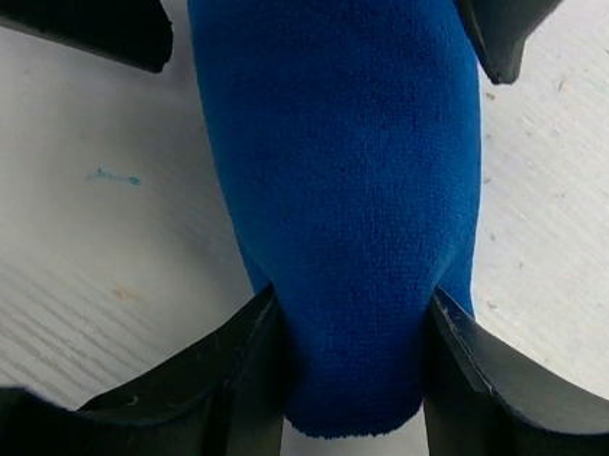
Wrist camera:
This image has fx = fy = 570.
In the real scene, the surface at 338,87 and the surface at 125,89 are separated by 0.091 m, point to point.
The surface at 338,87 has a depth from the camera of 0.129 m.
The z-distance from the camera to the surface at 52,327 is 0.178 m.
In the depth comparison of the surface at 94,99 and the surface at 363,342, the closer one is the surface at 363,342.
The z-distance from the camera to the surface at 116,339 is 0.179 m.
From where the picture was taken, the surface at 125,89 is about 0.191 m away.
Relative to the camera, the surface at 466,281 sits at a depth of 0.149 m.
